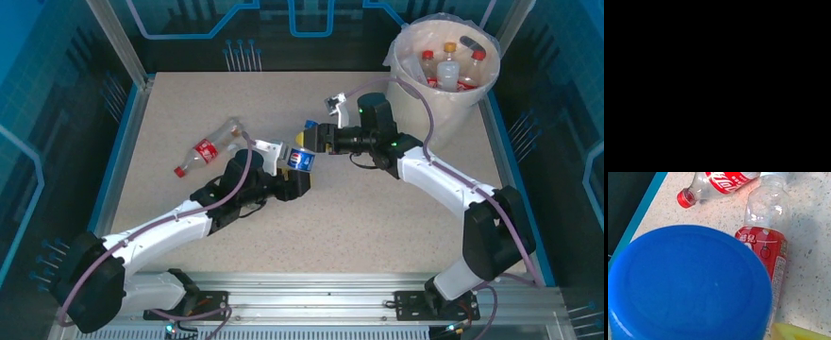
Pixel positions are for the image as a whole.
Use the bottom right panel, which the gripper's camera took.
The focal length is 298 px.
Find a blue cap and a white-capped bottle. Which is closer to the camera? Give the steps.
Blue cap: at (689, 307), depth ≈ 6.5 cm
White-capped bottle: at (766, 236), depth ≈ 31.0 cm
Depths: 6.5 < 31.0
Closer: blue cap
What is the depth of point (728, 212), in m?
0.445
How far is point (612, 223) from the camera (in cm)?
71.5
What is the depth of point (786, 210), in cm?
34.3
